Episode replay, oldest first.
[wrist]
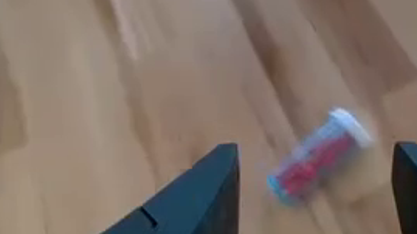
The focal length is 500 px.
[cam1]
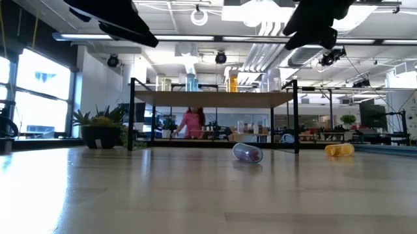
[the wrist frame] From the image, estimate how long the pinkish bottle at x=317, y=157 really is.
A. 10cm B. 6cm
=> B
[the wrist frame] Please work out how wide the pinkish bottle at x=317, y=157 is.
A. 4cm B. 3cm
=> B
